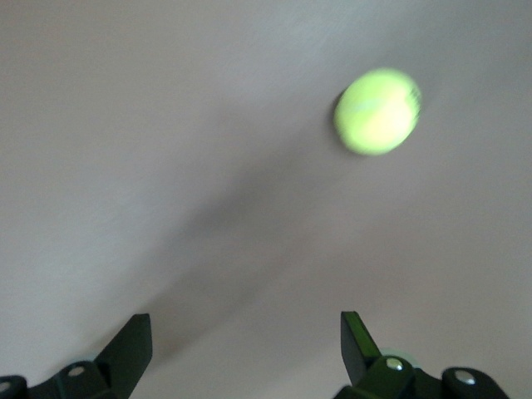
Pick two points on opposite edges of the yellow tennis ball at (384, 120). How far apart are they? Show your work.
Actual size ≈ 6.6 cm
Endpoints: (356, 81), (401, 143)
Apparent size = √((401 − 356)² + (143 − 81)²) = 77 px
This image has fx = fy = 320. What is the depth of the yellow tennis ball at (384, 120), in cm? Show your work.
Depth = focal length × actual size ÷ apparent size = 320 × 6.6 ÷ 77 = 27.4 cm
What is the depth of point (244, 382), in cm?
43.4
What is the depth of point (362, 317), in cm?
39.2
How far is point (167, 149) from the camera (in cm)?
33.5
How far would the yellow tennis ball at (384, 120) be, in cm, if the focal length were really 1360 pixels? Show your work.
Depth = focal length × actual size ÷ apparent size = 1360 × 6.6 ÷ 77 = 116.6 cm
